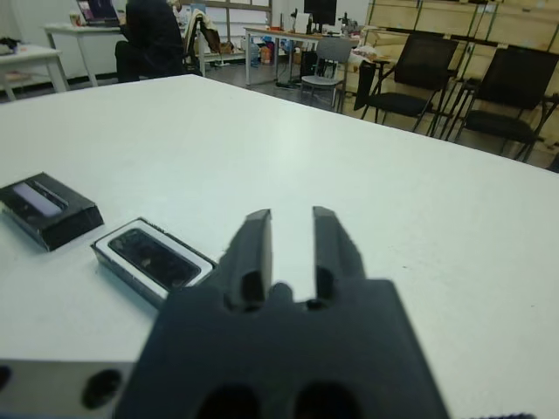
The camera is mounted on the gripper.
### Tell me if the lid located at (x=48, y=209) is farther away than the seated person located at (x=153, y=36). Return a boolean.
False

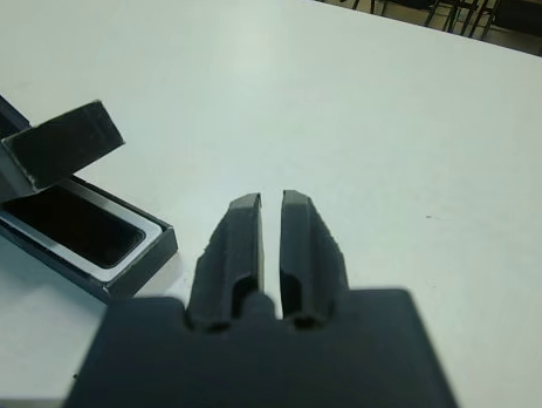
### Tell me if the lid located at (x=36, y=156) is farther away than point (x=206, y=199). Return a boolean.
False

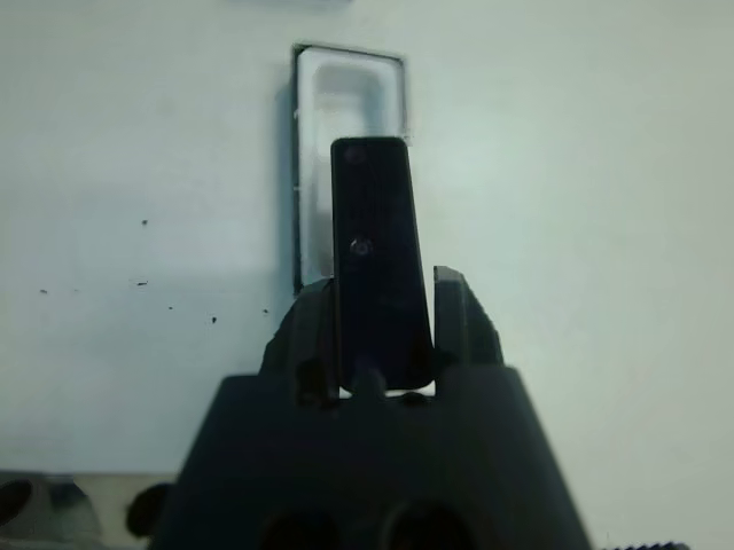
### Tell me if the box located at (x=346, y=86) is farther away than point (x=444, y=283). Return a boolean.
True

